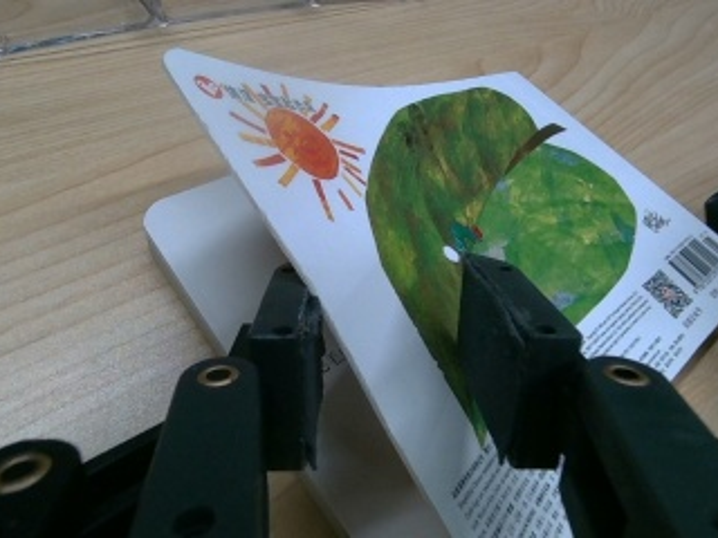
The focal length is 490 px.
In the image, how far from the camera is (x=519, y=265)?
143 millimetres

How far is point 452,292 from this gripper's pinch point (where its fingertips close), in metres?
0.017

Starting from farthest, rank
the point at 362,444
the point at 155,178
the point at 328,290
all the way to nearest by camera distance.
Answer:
the point at 155,178 → the point at 362,444 → the point at 328,290

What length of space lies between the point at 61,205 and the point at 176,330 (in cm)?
5.6

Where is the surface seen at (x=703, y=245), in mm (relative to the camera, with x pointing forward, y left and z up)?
(182, -127, 9)

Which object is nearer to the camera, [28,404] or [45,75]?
[28,404]

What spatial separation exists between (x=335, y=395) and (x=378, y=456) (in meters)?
0.022

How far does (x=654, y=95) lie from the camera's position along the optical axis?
0.929ft

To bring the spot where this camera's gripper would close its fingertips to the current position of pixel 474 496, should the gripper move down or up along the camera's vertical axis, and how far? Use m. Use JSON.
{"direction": "down", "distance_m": 0.033}

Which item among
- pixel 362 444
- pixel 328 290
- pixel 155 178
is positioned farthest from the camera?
pixel 155 178

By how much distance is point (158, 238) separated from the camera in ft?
0.466

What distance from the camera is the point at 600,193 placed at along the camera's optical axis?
0.181 meters

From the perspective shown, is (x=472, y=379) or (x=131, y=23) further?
(x=131, y=23)

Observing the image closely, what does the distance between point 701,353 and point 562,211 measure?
0.073m

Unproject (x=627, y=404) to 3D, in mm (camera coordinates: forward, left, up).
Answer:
(62, -34, -17)

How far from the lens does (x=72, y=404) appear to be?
0.115 metres

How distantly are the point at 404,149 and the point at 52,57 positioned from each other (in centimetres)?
14.0

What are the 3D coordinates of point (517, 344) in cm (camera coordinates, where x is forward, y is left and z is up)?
(7.5, -2.4, -1.1)

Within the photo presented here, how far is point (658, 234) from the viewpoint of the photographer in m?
0.178

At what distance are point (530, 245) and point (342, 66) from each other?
12.6cm

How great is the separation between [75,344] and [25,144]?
3.01 inches

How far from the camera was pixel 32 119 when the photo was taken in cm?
16.1

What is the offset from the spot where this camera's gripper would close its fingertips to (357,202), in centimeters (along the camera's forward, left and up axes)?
(0.5, 0.6, 2.4)

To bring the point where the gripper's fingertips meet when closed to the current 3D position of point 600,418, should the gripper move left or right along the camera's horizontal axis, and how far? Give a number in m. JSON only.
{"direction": "right", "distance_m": 0.024}

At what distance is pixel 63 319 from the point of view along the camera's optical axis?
0.126m

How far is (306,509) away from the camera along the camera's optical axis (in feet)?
0.378

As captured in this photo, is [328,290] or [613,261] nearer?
[328,290]
